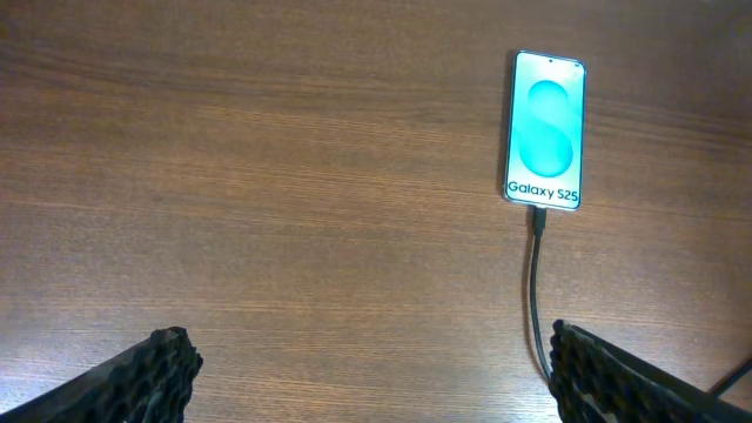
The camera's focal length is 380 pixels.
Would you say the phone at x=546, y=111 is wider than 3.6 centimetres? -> yes
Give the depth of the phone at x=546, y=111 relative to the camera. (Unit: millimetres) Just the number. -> 348
